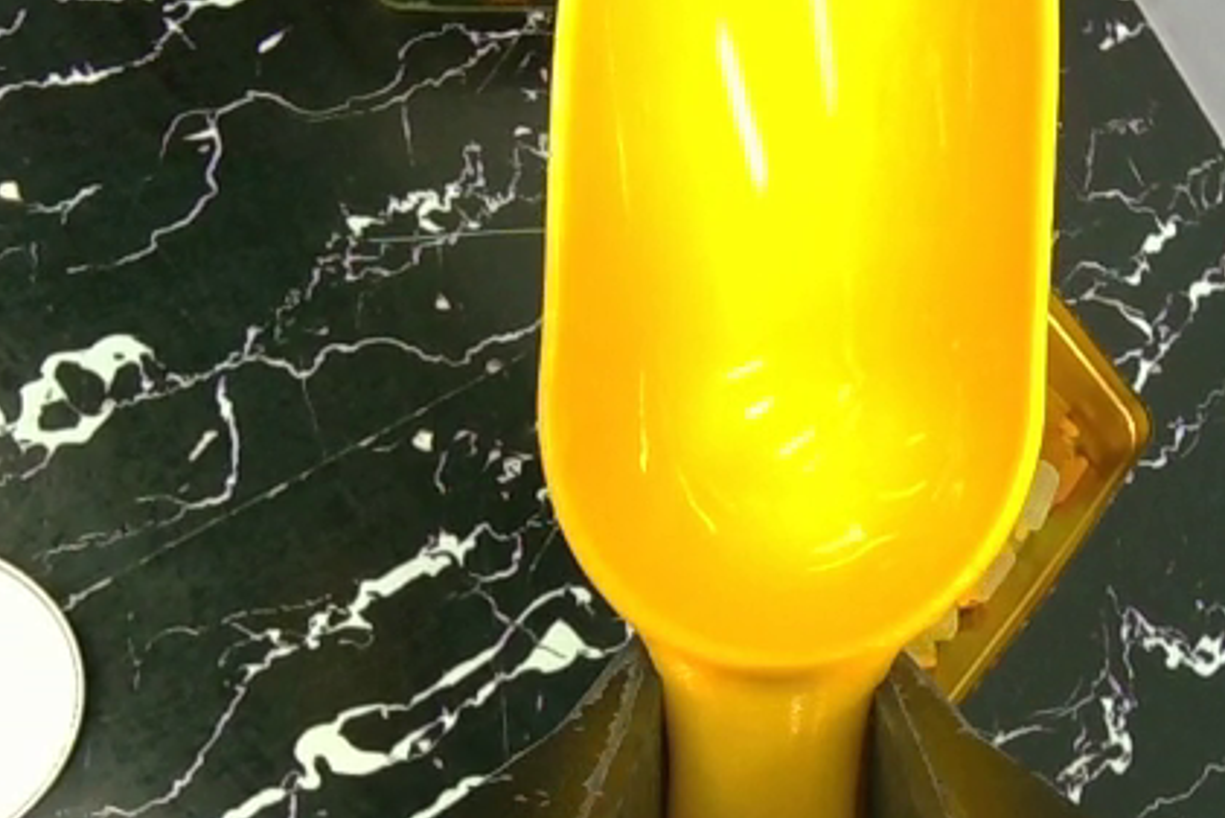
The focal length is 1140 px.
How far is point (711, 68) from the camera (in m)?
0.134
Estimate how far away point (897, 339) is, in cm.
13.4
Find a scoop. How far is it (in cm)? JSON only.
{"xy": [810, 24], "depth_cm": 13.3}
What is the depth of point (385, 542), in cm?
35.8
